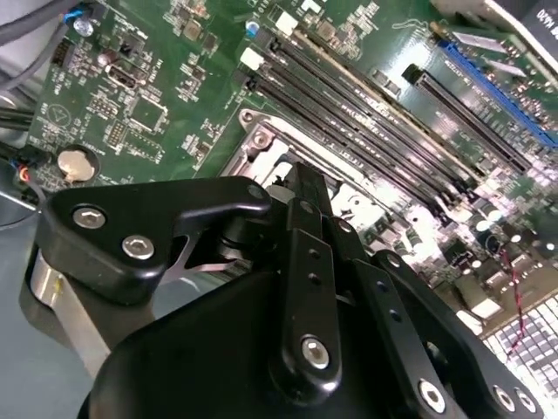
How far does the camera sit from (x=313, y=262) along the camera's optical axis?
0.088 m

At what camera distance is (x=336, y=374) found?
61 millimetres

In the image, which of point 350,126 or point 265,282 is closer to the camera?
point 265,282

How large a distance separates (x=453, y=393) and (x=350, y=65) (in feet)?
0.482

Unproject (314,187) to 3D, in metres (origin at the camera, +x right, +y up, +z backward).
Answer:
(0.015, 0.008, -0.141)

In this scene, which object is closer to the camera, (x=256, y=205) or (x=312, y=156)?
(x=256, y=205)

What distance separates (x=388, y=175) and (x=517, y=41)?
10.6 cm

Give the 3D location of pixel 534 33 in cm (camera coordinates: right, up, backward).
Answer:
(7.7, 5.3, -10.3)

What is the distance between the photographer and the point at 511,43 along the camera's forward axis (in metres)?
0.105

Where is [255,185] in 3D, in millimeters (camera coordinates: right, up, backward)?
(-7, 7, -117)

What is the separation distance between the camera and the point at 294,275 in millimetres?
80

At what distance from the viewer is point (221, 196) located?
0.102m

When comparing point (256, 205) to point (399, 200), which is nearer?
point (256, 205)

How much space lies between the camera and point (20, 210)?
205 mm

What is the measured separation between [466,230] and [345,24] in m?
0.153

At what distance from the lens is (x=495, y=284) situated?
0.768 ft

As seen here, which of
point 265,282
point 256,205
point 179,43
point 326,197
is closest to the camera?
point 265,282

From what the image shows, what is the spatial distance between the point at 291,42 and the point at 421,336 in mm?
135

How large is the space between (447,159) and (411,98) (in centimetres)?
4.3

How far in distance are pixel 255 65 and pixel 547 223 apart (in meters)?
0.209

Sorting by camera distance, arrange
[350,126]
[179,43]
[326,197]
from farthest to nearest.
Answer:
[350,126], [179,43], [326,197]

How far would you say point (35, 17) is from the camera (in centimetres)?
12.8

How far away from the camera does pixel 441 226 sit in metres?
0.226
